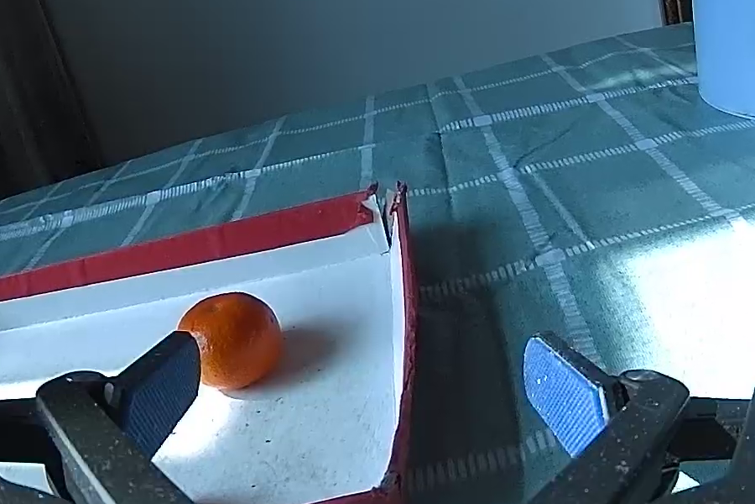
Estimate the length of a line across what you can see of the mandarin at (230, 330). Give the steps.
Physical span ≈ 3.9 cm
Opposite edges: (215, 295), (253, 382)
Span in the image = sqrt((253 - 215)^2 + (382 - 295)^2) = 95 px
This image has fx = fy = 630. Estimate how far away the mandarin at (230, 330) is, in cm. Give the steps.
Depth = focal length * physical span / span in the image = 630 * 3.9 / 95 = 25.9 cm
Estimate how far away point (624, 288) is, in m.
0.24
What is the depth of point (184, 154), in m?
0.61
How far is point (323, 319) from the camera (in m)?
0.28
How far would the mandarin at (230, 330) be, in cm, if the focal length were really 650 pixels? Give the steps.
Depth = focal length * physical span / span in the image = 650 * 3.9 / 95 = 26.7 cm
